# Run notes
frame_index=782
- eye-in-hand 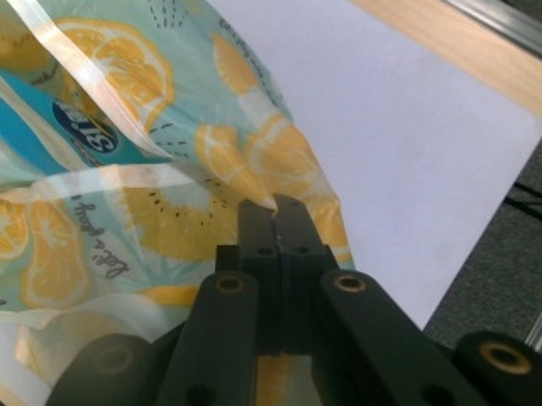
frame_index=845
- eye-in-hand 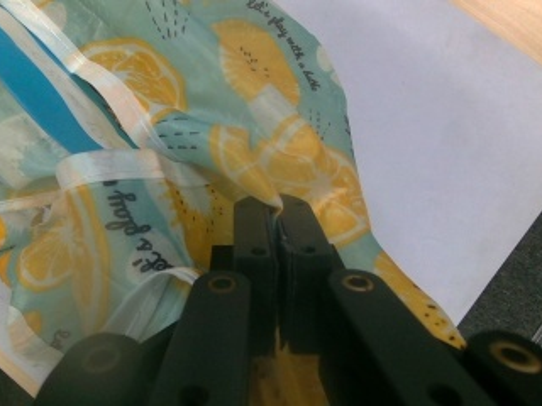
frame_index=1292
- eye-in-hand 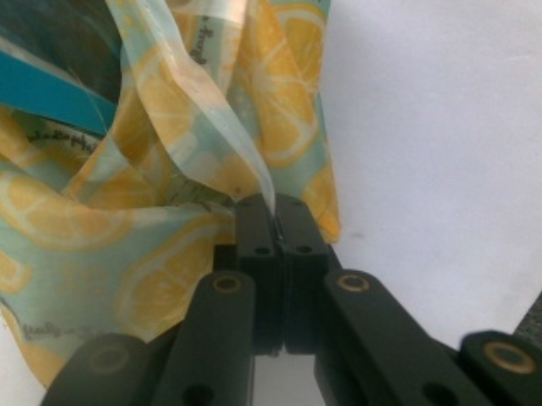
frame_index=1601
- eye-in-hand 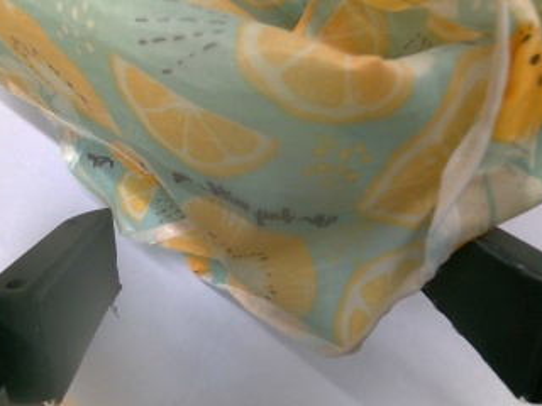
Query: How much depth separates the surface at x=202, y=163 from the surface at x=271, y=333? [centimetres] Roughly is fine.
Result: 10 centimeters.
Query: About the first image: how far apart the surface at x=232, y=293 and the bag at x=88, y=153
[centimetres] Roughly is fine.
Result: 9 centimeters.
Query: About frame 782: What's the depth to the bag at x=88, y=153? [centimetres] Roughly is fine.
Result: 13 centimeters.
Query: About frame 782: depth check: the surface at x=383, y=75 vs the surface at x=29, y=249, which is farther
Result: The surface at x=383, y=75.
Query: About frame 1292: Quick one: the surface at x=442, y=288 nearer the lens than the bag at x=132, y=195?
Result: No.
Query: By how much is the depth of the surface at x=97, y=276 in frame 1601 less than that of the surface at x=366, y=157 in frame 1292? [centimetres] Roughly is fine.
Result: 10 centimeters.
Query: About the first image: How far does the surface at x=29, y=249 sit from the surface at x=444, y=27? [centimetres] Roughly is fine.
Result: 43 centimeters.
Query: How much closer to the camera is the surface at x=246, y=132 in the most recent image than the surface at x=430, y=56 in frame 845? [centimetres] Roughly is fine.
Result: 28 centimeters.
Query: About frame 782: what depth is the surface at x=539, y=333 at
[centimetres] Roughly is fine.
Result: 103 centimeters.
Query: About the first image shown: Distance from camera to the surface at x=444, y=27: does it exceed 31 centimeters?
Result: Yes.
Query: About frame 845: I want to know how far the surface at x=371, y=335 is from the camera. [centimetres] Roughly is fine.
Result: 6 centimeters.
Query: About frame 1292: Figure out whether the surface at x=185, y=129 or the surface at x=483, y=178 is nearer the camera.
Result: The surface at x=185, y=129.
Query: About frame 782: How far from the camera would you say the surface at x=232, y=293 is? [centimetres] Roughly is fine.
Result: 7 centimeters.
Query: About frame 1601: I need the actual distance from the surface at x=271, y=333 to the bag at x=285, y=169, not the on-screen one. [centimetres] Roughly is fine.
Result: 13 centimeters.
